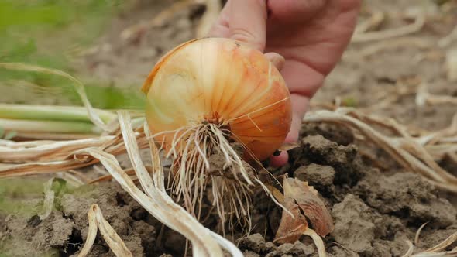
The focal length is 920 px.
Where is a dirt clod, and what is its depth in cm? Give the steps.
Position in the image: (353, 224)
Endpoints: (345, 197), (362, 252)
Size in the image = sqrt((362 - 345)^2 + (252 - 197)^2) = 58 px
Real size ≈ 3.0 cm
Distance = focal length * real size / size in the image = 920 * 3.0 / 58 = 47.6 cm
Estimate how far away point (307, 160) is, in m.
0.53
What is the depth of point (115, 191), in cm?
50.8
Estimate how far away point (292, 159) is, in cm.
54.2
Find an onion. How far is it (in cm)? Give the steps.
Position in the image: (217, 117)
Endpoints: (212, 38), (223, 221)
Size in the image = sqrt((223 - 212)^2 + (221 - 38)^2) = 183 px
Real size ≈ 9.3 cm
Distance = focal length * real size / size in the image = 920 * 9.3 / 183 = 46.8 cm
